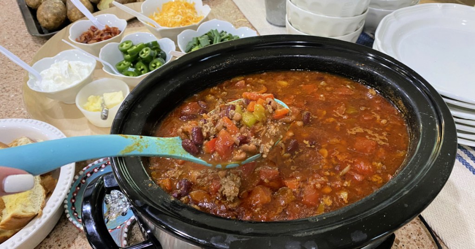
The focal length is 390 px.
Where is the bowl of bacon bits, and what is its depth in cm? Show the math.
Location: (96, 34)
Endpoints: (69, 39), (126, 25)
Apparent span = √((126 - 69)² + (39 - 25)²) = 59 px
Physical span ≈ 10.6 cm
Distance from the camera = focal length × physical span / apparent span = 390 × 10.6 / 59 = 70.1 cm
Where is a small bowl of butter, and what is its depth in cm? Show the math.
Location: (101, 100)
Endpoints: (84, 116), (123, 81)
Apparent span = √((123 - 84)² + (116 - 81)²) = 52 px
Physical span ≈ 7.6 cm
Distance from the camera = focal length × physical span / apparent span = 390 × 7.6 / 52 = 57.0 cm
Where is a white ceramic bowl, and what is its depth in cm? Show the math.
Location: (208, 27)
Endpoints: (177, 36), (254, 30)
Apparent span = √((254 - 177)² + (36 - 30)²) = 77 px
Physical span ≈ 13.4 cm
Distance from the camera = focal length × physical span / apparent span = 390 × 13.4 / 77 = 67.9 cm
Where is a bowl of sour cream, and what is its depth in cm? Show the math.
Location: (62, 75)
Endpoints: (30, 88), (95, 61)
Apparent span = √((95 - 30)² + (88 - 61)²) = 70 px
Physical span ≈ 11.0 cm
Distance from the camera = focal length × physical span / apparent span = 390 × 11.0 / 70 = 61.3 cm
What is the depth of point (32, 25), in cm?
75.0
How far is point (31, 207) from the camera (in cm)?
42.5
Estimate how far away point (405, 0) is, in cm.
58.3
